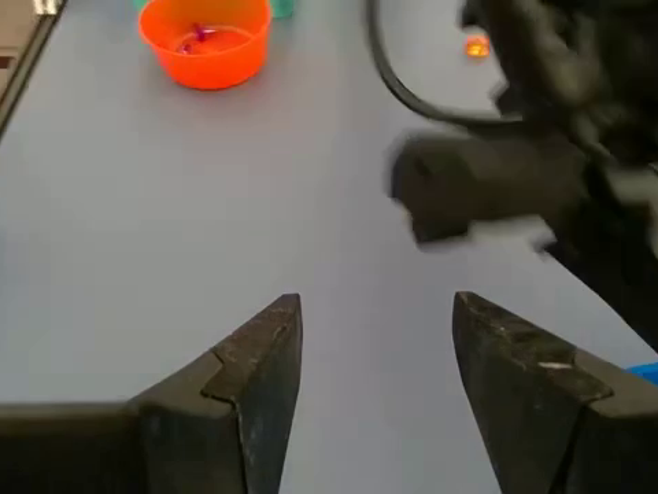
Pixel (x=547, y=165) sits 14 centimeters from the camera.
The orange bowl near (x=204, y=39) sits 45 centimeters from the camera.
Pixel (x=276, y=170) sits 37 centimeters from the camera.
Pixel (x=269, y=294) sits 31 centimeters from the camera.
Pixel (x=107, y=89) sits 42 centimeters from the camera.
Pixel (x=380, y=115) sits 40 centimeters from the camera.
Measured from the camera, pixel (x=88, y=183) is 36 centimeters away.
